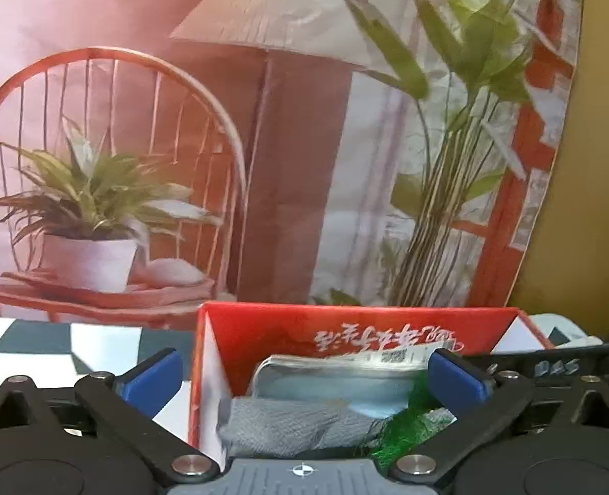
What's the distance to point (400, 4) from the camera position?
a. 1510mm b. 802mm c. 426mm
c
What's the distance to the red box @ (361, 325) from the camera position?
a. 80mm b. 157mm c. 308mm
c
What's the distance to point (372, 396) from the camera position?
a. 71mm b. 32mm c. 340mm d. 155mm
c
